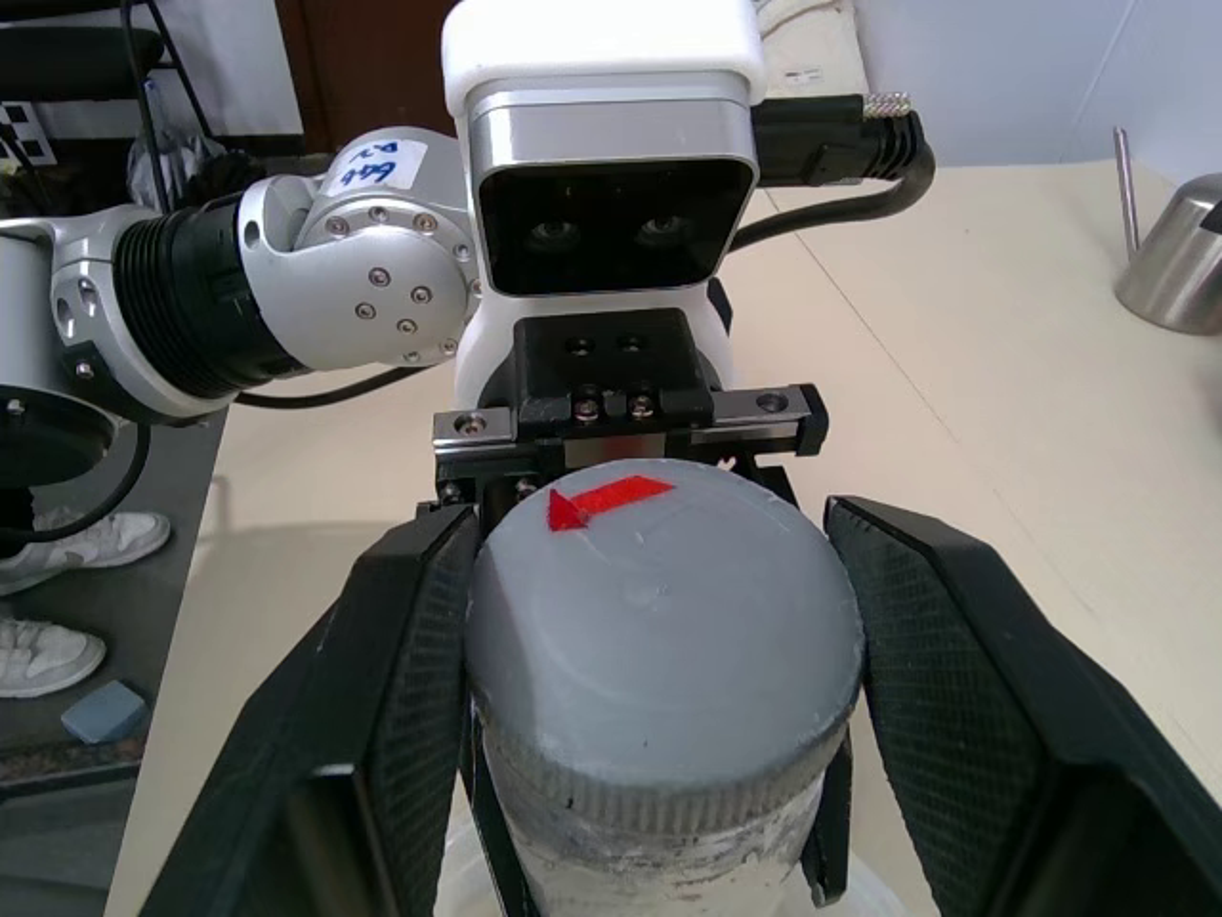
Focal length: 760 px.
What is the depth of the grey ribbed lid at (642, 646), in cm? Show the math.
True size ≈ 4.6 cm
Opposite edges: (468, 646), (862, 646)
Size in the image = 862 - 468 = 394 px
Depth = focal length × true size / size in the image = 760 × 4.6 / 394 = 8.9 cm
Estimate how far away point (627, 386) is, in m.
0.140
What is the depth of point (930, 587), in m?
0.075
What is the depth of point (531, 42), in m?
0.099
